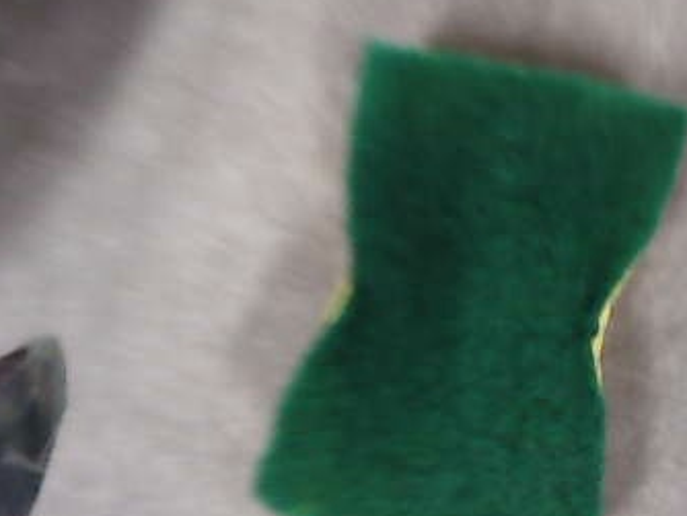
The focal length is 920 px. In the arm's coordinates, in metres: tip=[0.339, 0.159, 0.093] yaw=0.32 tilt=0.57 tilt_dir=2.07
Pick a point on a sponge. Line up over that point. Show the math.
Sponge: pixel (437, 443)
Spot straight below the gripper: (414, 360)
Gap right in the image ~ 0.004 m
Gap up in the image ~ -0.015 m
Image right, in the arm's axes = (cos(yaw), sin(yaw)) = (cos(0.32), sin(0.32)) = (0.949, 0.315)
Image up, in the arm's axes = (-sin(yaw), cos(yaw)) = (-0.315, 0.949)
Move = gap right * image right + gap up * image up = 0.004 * (0.949, 0.315) + (-0.015) * (-0.315, 0.949) = (0.009, -0.013) m
Goal = tip + move = (0.339, 0.159) + (0.009, -0.013) = (0.348, 0.146) m
Distance to move = sqrt(0.009**2 + (-0.013)**2) = 0.016 m
Lined up to begin with (within 0.02 m)? 0.016 < 0.02, so yes
